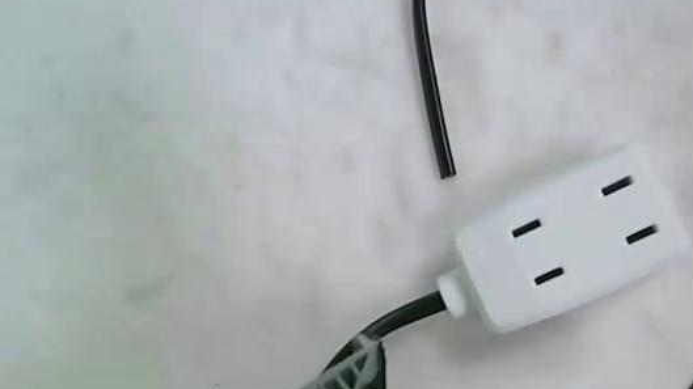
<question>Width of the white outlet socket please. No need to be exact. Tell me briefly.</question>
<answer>The real-world width of the white outlet socket is close to 29 millimeters.</answer>
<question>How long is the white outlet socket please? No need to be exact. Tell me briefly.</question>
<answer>Tip to tip, the white outlet socket measures about 55 millimeters.</answer>
